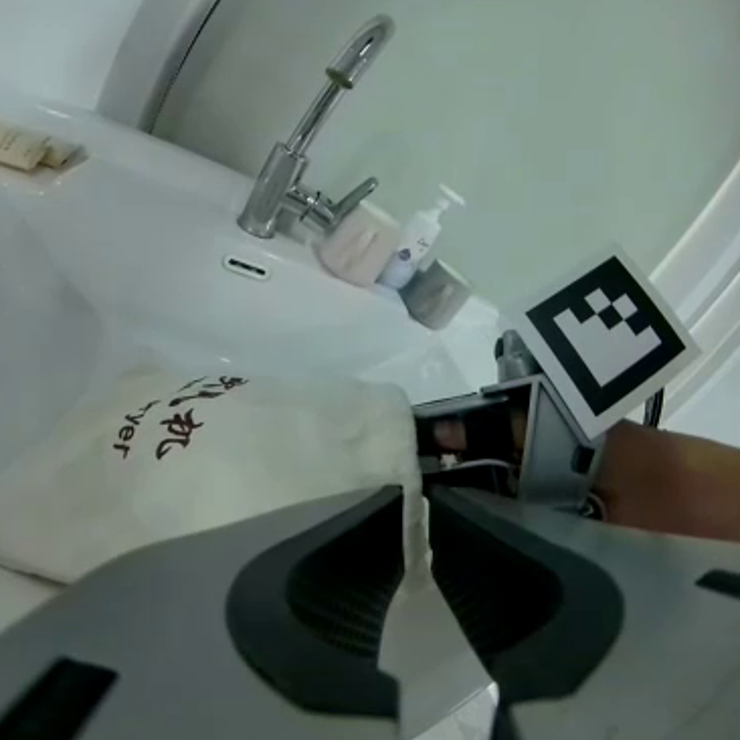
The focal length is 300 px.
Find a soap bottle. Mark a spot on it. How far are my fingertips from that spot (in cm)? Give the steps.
Where the fingertips would meet: at (436, 480), depth ≈ 11.0 cm
Soap bottle: at (423, 227), depth ≈ 41.2 cm
Forward = object depth − fingertip depth = 41.2 − 11.0 = 30.2 cm
Right of the fingertips ≈ 0.4 cm
Down from the fingertips ≈ -21.2 cm
Distance = √(forward² + right² + down²) = √(30.2² + 0.4² + (-21.2)²) = 36.9 cm
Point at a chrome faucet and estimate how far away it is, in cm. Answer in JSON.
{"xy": [280, 191], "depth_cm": 31.0}
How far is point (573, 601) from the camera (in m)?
0.041
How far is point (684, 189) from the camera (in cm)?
87.8
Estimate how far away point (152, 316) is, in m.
0.285
